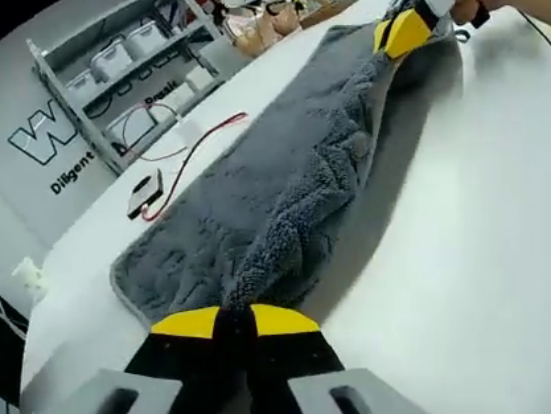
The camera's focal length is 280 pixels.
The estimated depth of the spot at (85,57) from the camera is 76 inches.
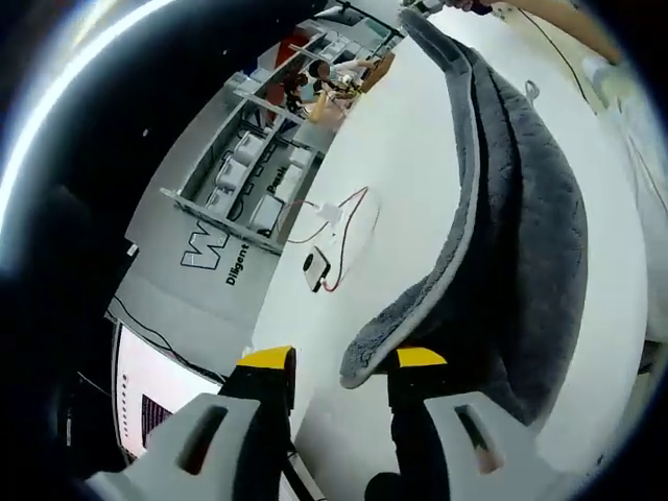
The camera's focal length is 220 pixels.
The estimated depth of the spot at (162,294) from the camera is 72 inches.
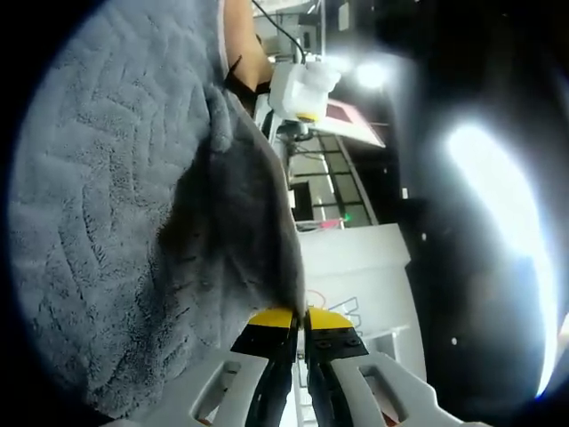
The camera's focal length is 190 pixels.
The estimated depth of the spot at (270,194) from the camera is 5 inches.
